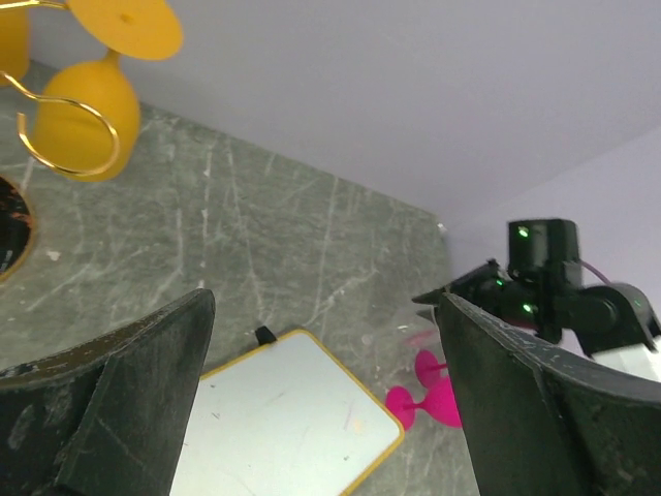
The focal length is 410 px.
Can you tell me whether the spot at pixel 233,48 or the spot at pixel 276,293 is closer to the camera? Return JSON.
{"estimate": "spot at pixel 233,48"}

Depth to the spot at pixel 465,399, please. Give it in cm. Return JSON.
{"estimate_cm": 12.4}

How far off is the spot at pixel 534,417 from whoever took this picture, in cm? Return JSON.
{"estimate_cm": 8.3}

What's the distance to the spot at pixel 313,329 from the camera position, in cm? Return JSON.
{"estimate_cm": 65.4}

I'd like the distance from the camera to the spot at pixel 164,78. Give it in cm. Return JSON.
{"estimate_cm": 57.9}

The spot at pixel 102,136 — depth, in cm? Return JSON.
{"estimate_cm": 34.0}

